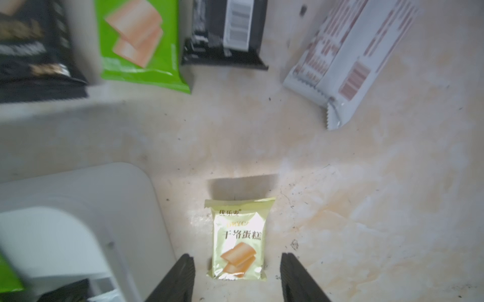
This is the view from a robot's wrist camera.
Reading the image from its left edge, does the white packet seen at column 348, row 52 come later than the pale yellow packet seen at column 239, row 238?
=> yes
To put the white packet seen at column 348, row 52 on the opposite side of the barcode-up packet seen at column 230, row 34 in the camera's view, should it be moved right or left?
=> left
